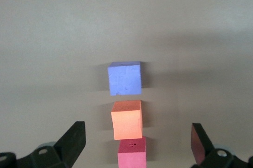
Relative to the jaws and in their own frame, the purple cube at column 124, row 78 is 41 millimetres left, 19 millimetres up and 193 millimetres forward.
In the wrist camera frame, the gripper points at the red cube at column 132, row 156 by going down.
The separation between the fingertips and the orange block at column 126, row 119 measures 211 millimetres.
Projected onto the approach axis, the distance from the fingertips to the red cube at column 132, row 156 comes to 207 millimetres.
